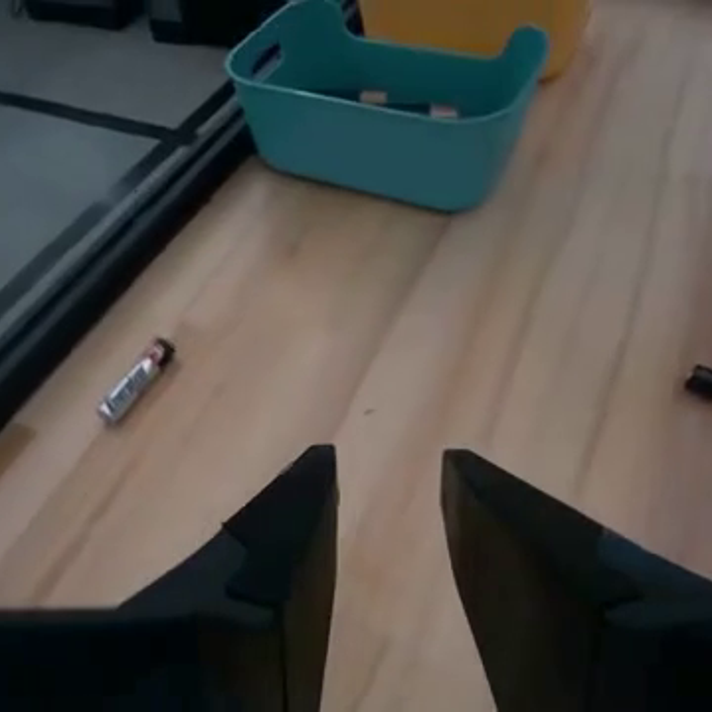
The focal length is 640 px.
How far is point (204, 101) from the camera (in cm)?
203.3
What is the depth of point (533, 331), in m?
0.28
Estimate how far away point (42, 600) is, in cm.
22.3
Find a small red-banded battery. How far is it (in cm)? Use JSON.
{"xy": [119, 398], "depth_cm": 26.6}
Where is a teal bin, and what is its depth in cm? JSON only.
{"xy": [424, 159], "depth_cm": 30.6}
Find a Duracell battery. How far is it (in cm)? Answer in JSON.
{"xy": [709, 384], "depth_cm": 24.7}
